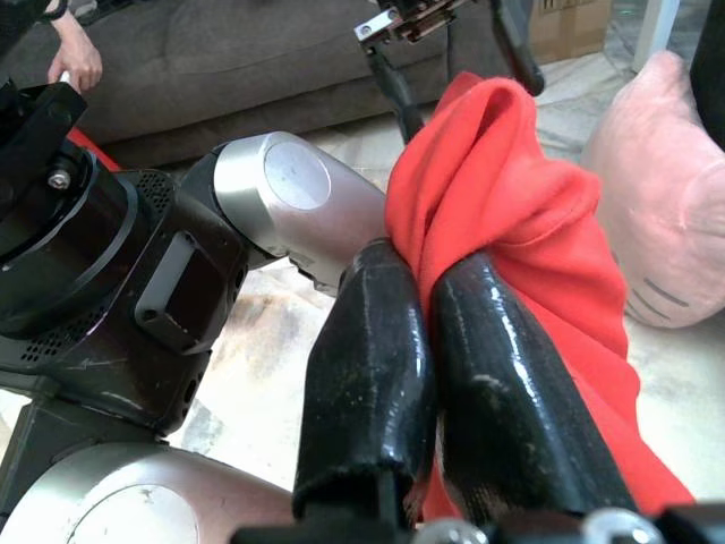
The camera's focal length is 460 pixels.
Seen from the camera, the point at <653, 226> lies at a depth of 75 cm.
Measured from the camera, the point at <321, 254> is 29 cm away.
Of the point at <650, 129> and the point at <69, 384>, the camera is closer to the point at <69, 384>.
